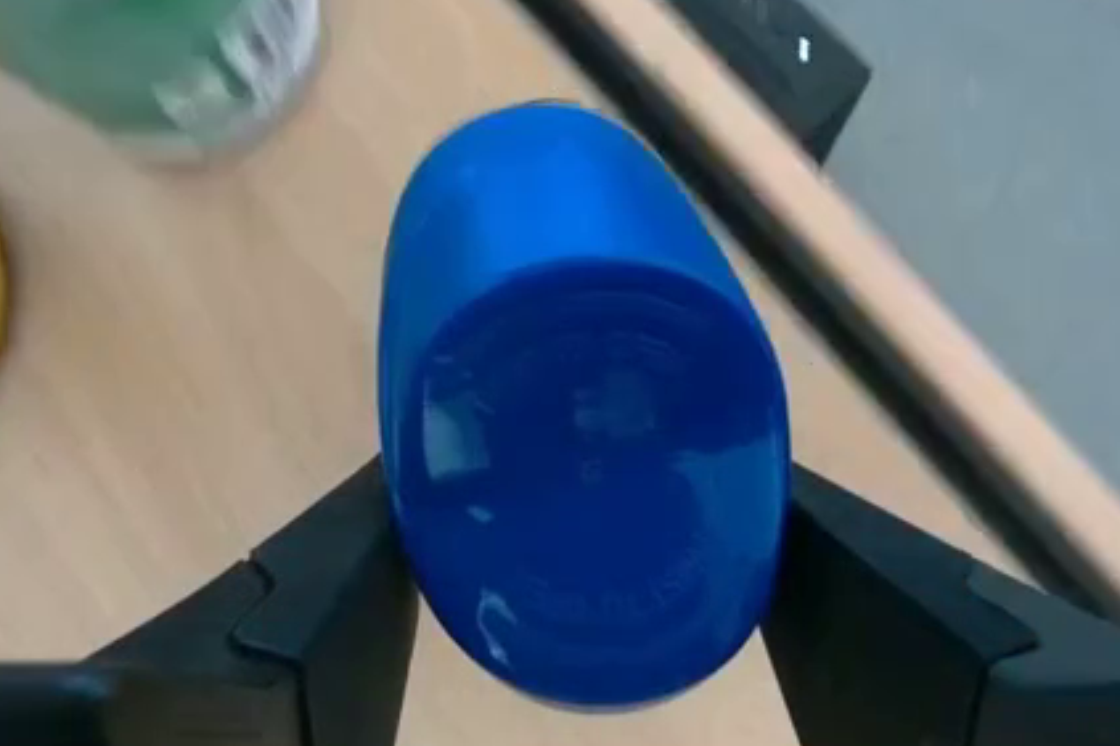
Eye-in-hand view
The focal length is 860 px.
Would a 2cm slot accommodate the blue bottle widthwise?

No.

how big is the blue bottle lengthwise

Around 6.4cm.

